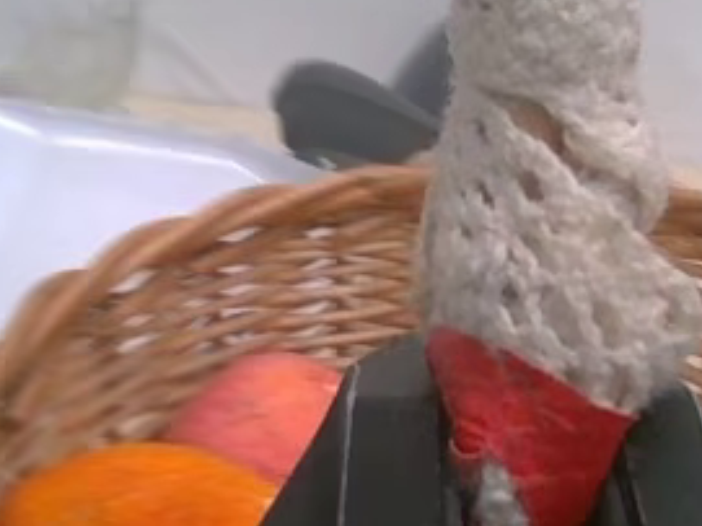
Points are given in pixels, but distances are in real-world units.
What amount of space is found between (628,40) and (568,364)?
0.024 m

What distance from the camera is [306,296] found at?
268 millimetres

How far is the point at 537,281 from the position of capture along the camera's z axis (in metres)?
0.068

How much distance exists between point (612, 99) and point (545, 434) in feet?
0.078

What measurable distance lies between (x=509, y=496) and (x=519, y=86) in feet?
0.093

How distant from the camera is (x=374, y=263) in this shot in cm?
27.7

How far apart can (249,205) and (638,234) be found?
0.635ft

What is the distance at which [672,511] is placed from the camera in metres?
0.063

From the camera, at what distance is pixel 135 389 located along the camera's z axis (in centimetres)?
22.8

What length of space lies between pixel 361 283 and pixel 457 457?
0.682 ft

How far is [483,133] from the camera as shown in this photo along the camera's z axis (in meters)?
0.073

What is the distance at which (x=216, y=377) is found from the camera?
0.767ft

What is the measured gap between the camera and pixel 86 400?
21.4 centimetres

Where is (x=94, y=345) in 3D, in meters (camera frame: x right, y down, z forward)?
(-0.055, 0.018, 0.223)

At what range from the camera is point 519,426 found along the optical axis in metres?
0.067

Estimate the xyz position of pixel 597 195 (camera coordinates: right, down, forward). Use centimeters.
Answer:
(1.7, -0.5, 7.0)

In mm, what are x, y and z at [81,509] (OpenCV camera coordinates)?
(-45, 41, 173)
